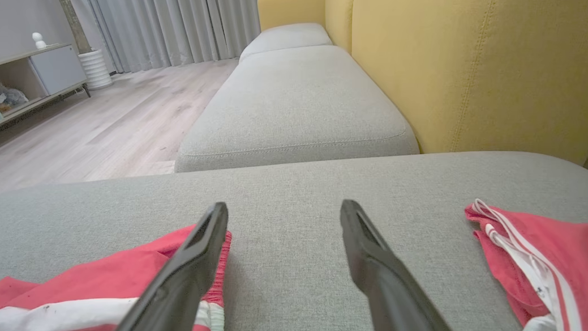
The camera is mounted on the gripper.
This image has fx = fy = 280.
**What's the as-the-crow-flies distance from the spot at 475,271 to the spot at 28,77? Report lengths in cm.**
approx 303.5 centimetres

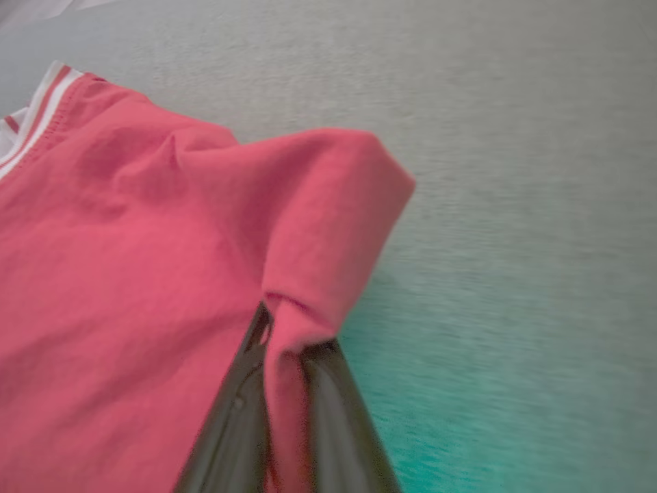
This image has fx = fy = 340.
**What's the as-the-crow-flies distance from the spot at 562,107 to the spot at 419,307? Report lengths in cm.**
approx 11.3 centimetres

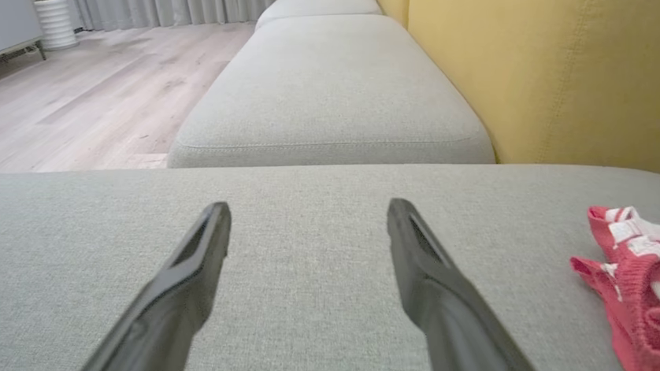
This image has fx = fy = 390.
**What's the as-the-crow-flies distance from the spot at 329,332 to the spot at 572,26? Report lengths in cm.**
approx 50.0 centimetres

